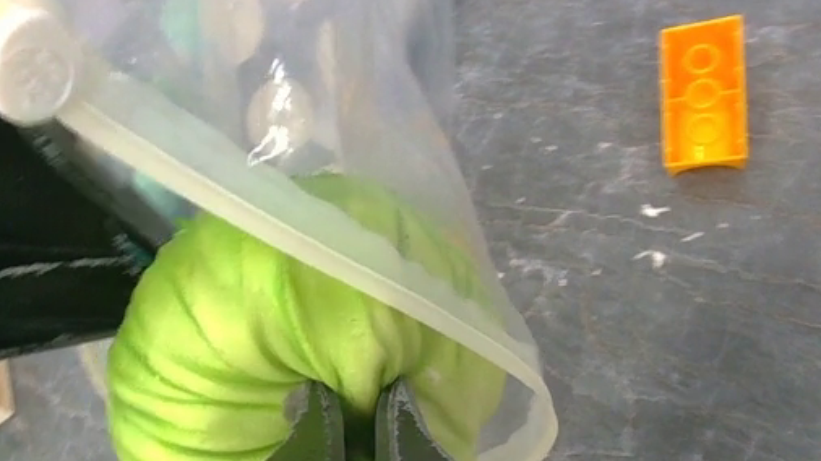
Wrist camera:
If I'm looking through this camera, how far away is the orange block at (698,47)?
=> 30.7 centimeters
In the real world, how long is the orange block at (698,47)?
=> 6.3 centimeters
